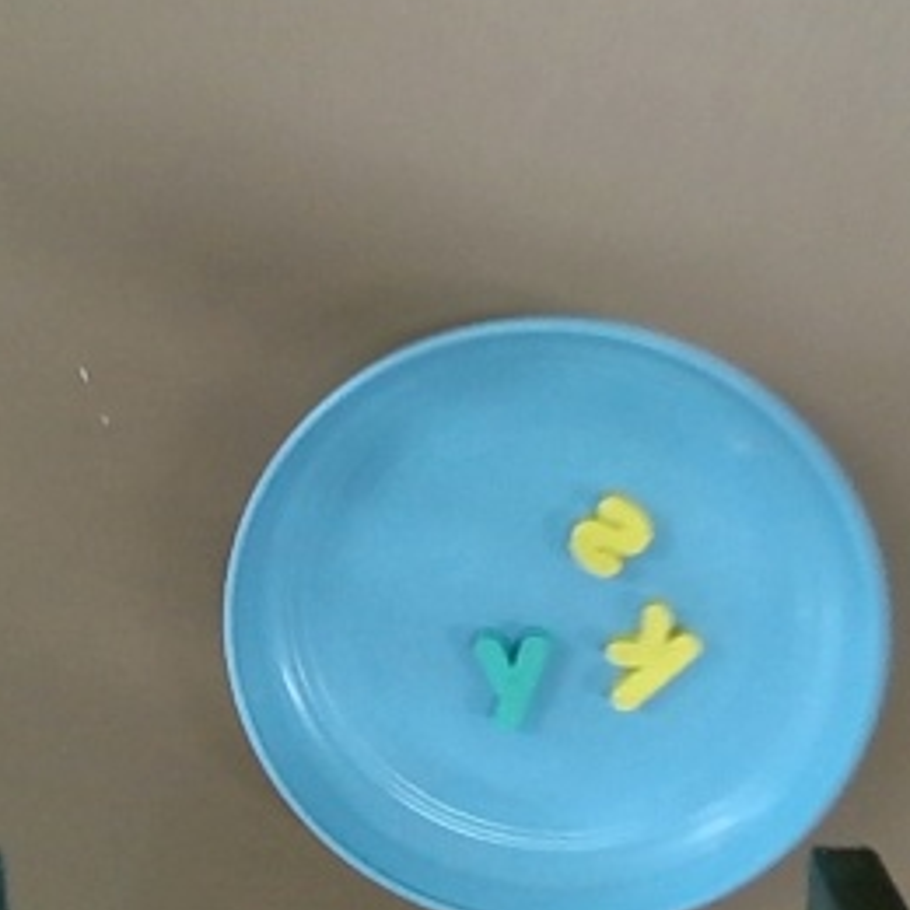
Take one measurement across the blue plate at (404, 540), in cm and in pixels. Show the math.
Real size ≈ 19.8 cm
Edge pixels: (225, 626), (887, 626)
Size in the image = 887 − 225 = 662 px
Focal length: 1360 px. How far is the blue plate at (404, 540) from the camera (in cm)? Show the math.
Distance from the camera = focal length × real size ÷ size in the image = 1360 × 19.8 ÷ 662 = 40.7 cm
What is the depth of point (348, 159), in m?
0.405
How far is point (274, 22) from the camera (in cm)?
39.8
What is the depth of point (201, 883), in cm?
46.1
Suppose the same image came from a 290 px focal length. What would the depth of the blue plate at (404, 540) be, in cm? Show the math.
Distance from the camera = focal length × real size ÷ size in the image = 290 × 19.8 ÷ 662 = 8.7 cm
